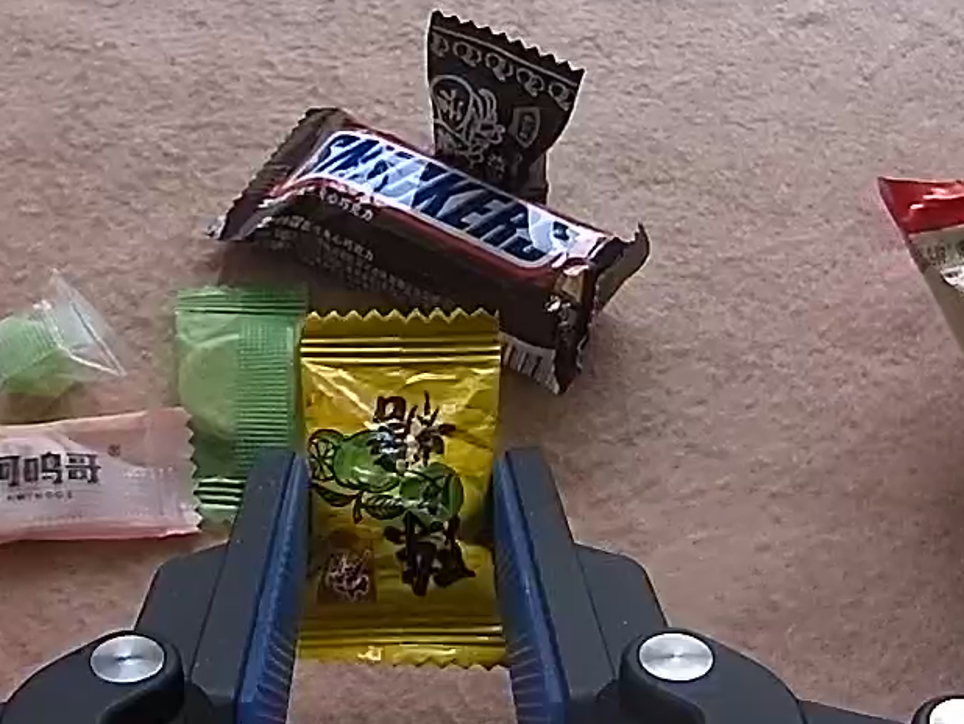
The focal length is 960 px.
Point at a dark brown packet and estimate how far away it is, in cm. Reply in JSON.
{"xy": [498, 114], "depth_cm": 17.0}
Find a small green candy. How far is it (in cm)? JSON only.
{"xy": [30, 359], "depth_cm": 15.2}
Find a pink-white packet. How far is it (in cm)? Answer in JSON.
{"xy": [53, 476], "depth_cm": 14.5}
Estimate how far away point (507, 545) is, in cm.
10.4
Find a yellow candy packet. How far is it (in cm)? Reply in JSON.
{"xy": [404, 481], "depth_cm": 11.9}
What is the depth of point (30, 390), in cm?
15.3
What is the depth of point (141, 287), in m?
0.18
